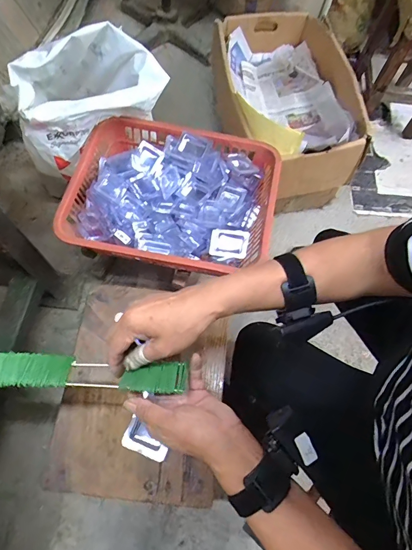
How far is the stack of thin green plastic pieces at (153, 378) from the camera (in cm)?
38.8
